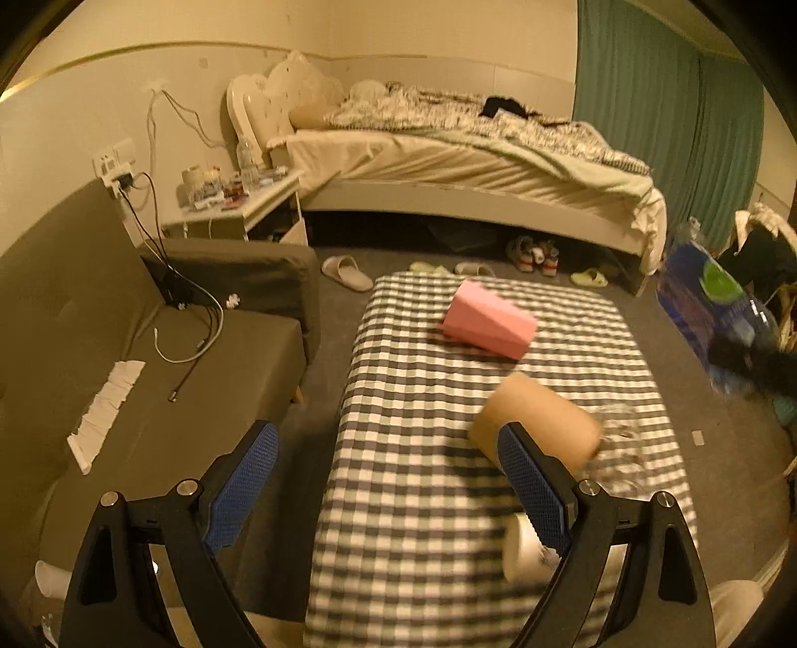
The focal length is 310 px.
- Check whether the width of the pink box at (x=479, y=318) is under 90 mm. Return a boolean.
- true
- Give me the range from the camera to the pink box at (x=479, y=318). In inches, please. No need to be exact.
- Close to 12 in.
